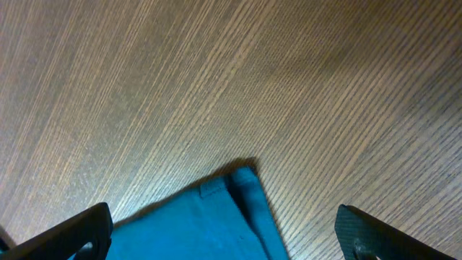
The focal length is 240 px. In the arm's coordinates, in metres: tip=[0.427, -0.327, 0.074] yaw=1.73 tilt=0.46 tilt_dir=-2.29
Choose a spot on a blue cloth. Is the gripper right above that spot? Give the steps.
Blue cloth: pixel (212, 224)
Going straight down, the gripper lands at: (262, 168)
Gap right in the picture ≈ -0.041 m
Gap up in the picture ≈ -0.050 m
Picture right, in the arm's axes = (cos(yaw), sin(yaw)) = (cos(1.73), sin(1.73)) = (-0.159, 0.987)
Picture up, in the arm's axes = (-sin(yaw), cos(yaw)) = (-0.987, -0.159)
Move = gap right × picture right + gap up × picture up = -0.041 × (-0.159, 0.987) + (-0.050) × (-0.987, -0.159) = (0.056, -0.033) m
Goal = tip + move = (0.427, -0.327) + (0.056, -0.033) = (0.483, -0.360) m
Length of the move = √(0.056² + (-0.033)²) = 0.065 m
Lined up (within 0.02 m)? 0.065 ≥ 0.02, so no
